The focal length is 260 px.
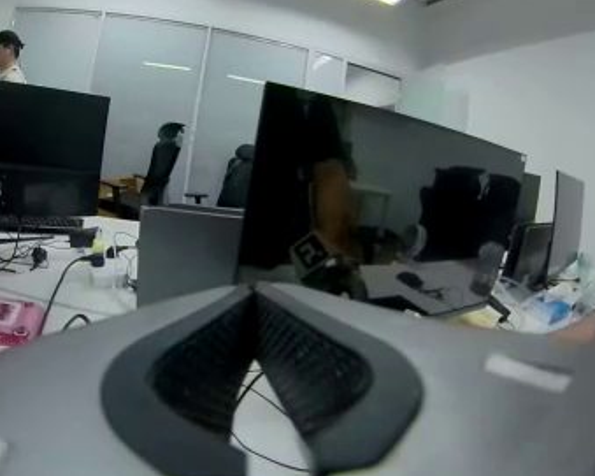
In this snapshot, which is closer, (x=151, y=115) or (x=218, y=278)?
(x=218, y=278)

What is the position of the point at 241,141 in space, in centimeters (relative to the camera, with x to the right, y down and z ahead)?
(-57.6, -100.3, 260.5)

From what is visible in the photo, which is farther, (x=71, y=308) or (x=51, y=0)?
(x=51, y=0)

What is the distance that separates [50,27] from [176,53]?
1492mm

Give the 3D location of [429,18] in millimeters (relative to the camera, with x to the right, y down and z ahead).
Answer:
(2069, -2906, 2846)

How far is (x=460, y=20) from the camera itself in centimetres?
243.7

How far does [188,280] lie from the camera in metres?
0.469

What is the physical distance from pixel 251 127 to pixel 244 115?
0.154m

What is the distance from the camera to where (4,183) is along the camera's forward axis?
0.437 metres

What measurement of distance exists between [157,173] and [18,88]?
139.7 centimetres

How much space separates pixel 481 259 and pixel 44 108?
112.6 cm

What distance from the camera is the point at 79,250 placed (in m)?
0.635

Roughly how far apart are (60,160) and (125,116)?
210.1 cm

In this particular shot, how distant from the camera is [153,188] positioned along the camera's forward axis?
180.5 cm

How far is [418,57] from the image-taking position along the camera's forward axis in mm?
3061

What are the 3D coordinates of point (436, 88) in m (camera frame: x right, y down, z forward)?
(1.638, -1.550, 2.582)

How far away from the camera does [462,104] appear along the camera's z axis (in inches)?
103.74

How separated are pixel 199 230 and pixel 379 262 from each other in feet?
0.994

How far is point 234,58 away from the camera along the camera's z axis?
2.254m

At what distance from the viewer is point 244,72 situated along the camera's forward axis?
235.2 cm

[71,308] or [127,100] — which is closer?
[71,308]
